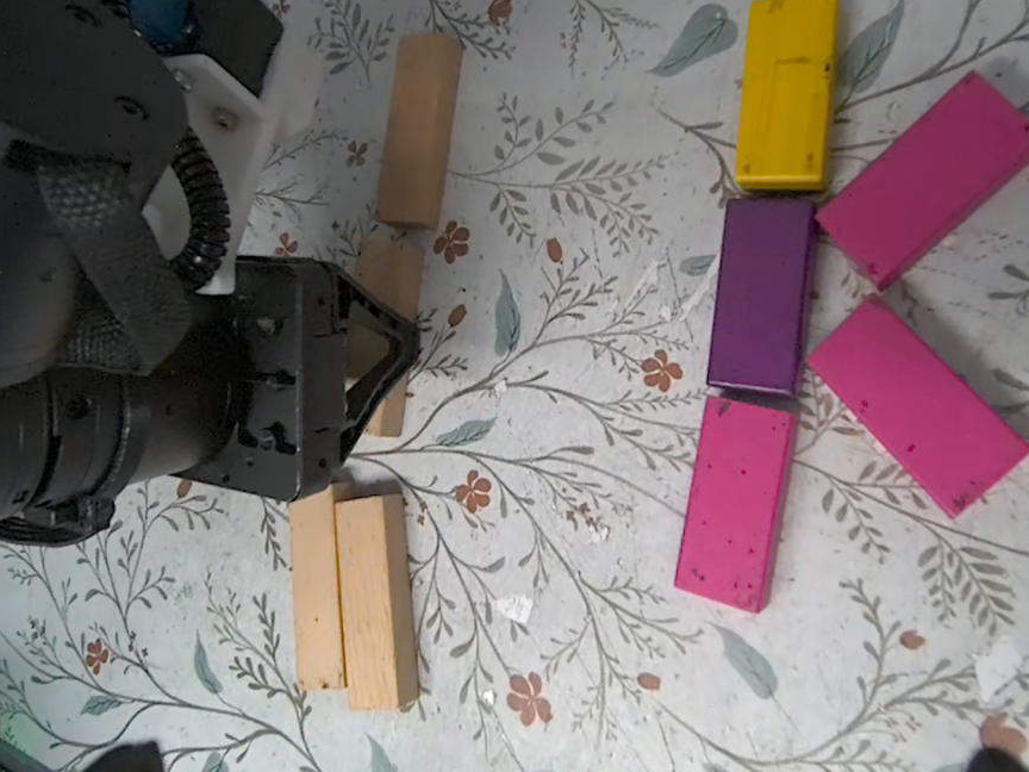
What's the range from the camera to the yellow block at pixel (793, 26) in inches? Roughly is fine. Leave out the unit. 10
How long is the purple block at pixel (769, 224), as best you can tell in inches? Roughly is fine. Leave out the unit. 2
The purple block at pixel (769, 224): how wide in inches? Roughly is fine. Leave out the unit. 1
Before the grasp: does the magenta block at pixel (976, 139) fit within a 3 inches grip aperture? yes
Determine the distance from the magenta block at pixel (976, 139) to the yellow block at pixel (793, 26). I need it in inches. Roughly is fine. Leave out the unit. 3
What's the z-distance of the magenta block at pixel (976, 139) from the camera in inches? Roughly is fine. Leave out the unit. 9
